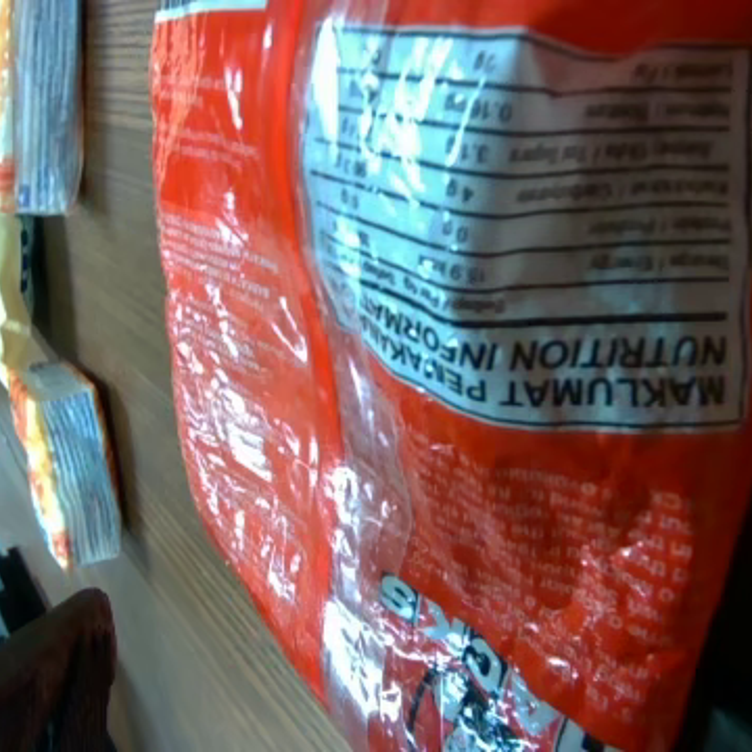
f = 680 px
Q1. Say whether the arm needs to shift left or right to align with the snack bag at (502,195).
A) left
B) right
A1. B)

